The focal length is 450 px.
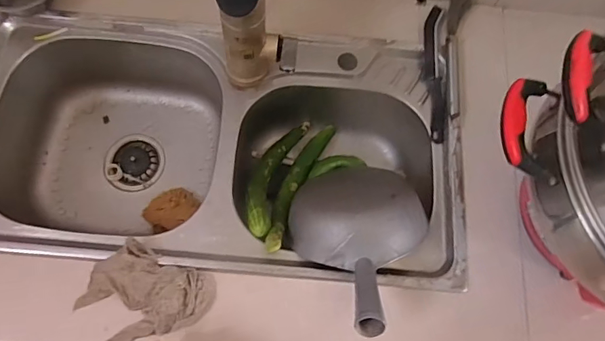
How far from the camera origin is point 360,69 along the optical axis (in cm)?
70.0

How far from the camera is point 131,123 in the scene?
814 millimetres

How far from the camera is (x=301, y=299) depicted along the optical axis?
0.61m

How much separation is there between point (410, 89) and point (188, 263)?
416 millimetres

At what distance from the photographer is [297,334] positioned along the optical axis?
596 mm

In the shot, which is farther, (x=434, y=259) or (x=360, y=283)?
(x=434, y=259)

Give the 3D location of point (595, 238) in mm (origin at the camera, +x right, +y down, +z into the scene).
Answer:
(264, 61, 424)

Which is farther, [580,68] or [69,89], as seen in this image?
[69,89]

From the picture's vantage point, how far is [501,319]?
1.970ft

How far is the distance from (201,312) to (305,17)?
50.8 cm

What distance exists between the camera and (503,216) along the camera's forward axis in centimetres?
64.6

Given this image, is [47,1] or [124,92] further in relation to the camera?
[124,92]

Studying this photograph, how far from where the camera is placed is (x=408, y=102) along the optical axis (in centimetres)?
69.6

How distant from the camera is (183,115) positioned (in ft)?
2.67

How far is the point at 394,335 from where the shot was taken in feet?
1.94

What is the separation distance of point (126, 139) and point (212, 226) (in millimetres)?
304

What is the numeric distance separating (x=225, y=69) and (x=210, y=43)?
65mm

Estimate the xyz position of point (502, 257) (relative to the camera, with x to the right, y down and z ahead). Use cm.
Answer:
(27.0, 11.7, 62.9)

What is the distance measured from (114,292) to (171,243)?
0.09 m

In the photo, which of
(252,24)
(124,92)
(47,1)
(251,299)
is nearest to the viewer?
(252,24)

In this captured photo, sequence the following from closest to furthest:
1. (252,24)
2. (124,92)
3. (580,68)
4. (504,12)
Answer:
1. (580,68)
2. (252,24)
3. (504,12)
4. (124,92)

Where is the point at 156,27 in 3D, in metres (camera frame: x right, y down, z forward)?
(-0.231, -0.225, 0.693)

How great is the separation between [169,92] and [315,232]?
0.42 m
